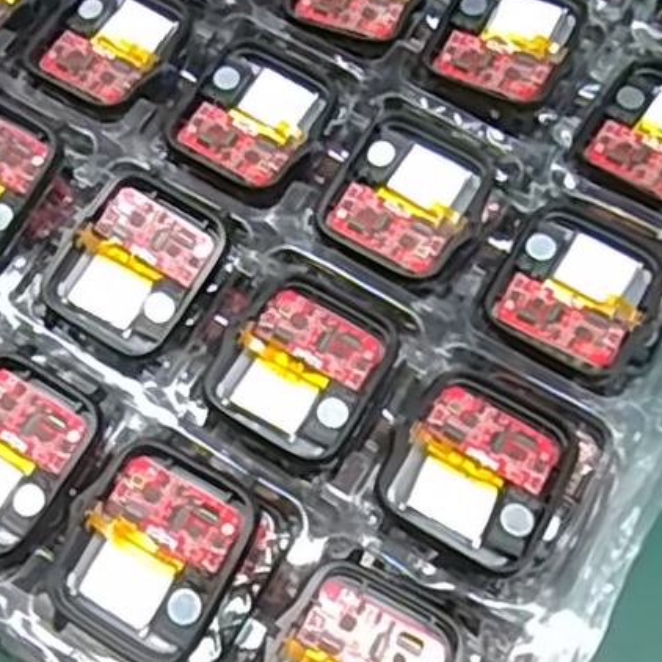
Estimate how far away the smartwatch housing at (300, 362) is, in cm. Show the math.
Opposite edges: (335, 299), (260, 440)
True size: about 3.9 cm
Apparent size = sqrt((335 - 260)^2 + (440 - 299)^2) = 160 px
Focal length: about 920 px
Distance = focal length * true size / apparent size = 920 * 3.9 / 160 = 22.4 cm
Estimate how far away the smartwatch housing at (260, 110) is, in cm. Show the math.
Opposite edges: (284, 61), (218, 176)
True size: about 3.7 cm
Apparent size = sqrt((284 - 218)^2 + (176 - 61)^2) = 133 px
Distance = focal length * true size / apparent size = 920 * 3.7 / 133 = 25.6 cm
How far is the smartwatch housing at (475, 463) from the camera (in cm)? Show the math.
Opposite edges: (397, 435), (562, 524)
True size: about 4.4 cm
Apparent size = sqrt((562 - 397)^2 + (524 - 435)^2) = 187 px
Distance = focal length * true size / apparent size = 920 * 4.4 / 187 = 21.6 cm
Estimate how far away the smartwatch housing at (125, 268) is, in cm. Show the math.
Opposite edges: (177, 202), (93, 337)
True size: about 4.1 cm
Apparent size = sqrt((177 - 93)^2 + (337 - 202)^2) = 159 px
Distance = focal length * true size / apparent size = 920 * 4.1 / 159 = 23.7 cm
